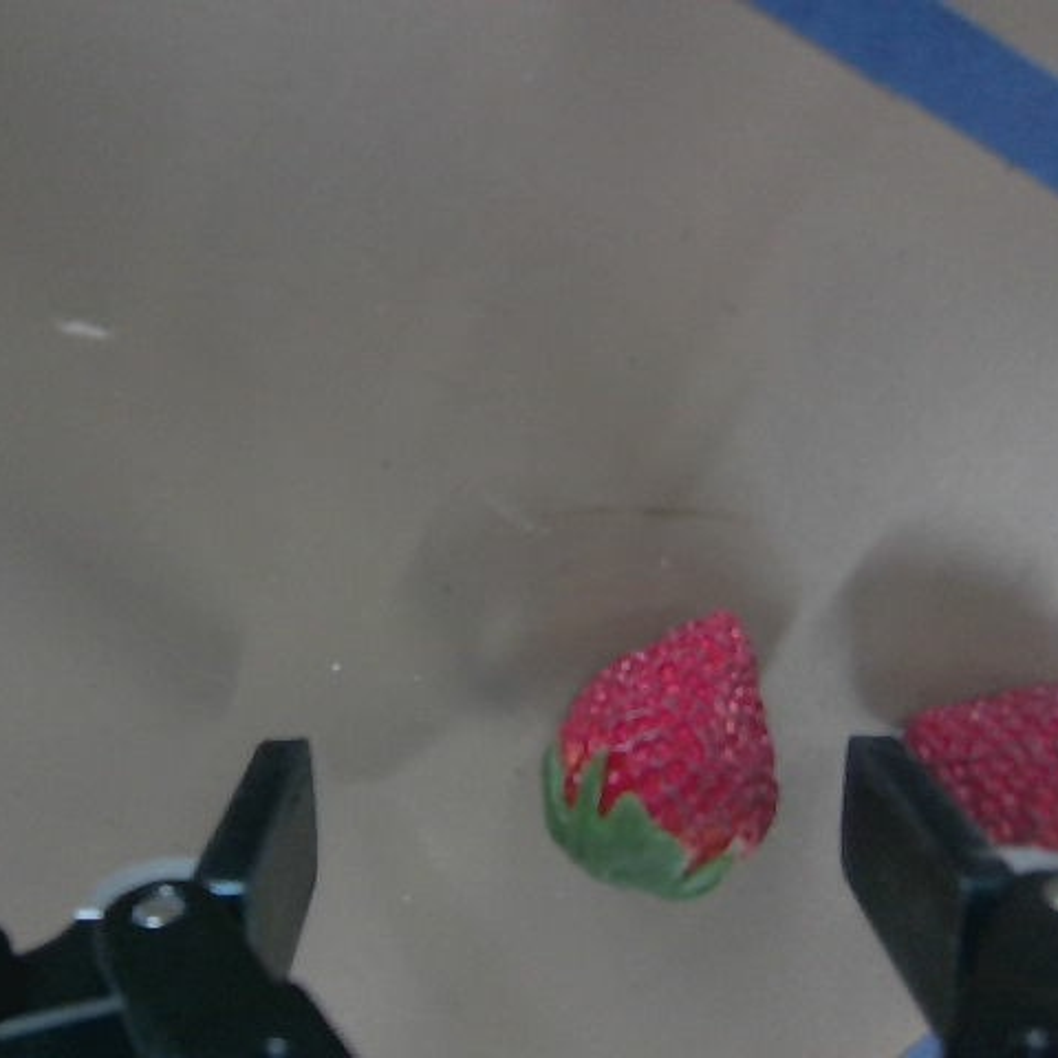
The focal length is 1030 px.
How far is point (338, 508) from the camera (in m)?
0.137
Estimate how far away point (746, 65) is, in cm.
11.3
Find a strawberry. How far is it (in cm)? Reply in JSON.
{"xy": [657, 765], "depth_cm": 13.0}
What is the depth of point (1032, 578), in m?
0.146
